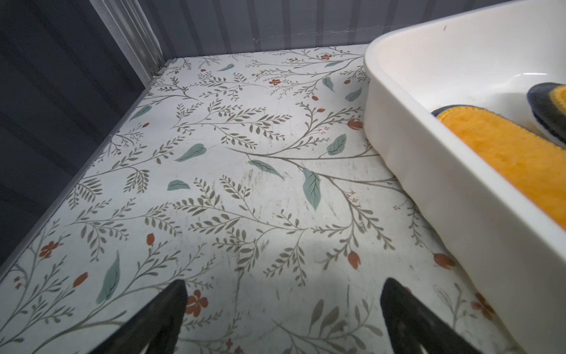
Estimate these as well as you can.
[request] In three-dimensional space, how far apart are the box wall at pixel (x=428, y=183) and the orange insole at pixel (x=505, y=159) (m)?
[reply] 0.055m.
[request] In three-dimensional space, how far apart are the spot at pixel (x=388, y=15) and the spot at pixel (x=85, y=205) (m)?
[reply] 0.465m.
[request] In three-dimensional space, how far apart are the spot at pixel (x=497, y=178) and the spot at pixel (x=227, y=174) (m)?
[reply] 0.175m.
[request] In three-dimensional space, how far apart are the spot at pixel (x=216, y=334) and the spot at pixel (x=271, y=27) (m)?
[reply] 0.401m.
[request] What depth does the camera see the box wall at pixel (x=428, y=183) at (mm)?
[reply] 122mm.
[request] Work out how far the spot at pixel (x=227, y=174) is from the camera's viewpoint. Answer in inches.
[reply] 7.4in.
